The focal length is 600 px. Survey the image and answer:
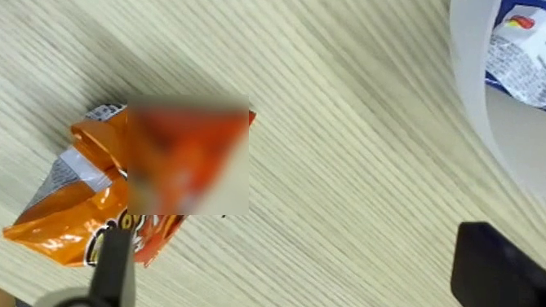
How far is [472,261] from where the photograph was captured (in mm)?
157

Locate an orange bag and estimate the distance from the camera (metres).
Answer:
[63, 222], 0.277 metres

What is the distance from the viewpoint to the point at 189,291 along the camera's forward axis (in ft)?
1.305

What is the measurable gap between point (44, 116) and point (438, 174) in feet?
0.810

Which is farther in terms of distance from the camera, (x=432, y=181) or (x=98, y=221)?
(x=432, y=181)

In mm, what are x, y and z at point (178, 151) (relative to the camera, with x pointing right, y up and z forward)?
(-46, 1, 289)

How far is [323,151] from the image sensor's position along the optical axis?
368 millimetres

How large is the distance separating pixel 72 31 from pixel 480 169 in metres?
0.268

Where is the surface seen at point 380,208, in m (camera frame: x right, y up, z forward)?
(0.069, -0.037, 0.403)

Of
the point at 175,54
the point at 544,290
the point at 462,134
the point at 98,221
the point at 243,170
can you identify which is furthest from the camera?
the point at 462,134

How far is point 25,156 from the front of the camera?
1.042 feet

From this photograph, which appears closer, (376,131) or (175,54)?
(175,54)

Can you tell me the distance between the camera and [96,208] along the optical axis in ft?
0.938

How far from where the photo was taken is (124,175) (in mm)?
271

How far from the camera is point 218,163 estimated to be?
1.071 ft

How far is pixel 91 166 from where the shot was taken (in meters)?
0.290

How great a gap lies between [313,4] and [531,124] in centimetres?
13.0

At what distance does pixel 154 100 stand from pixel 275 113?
70mm
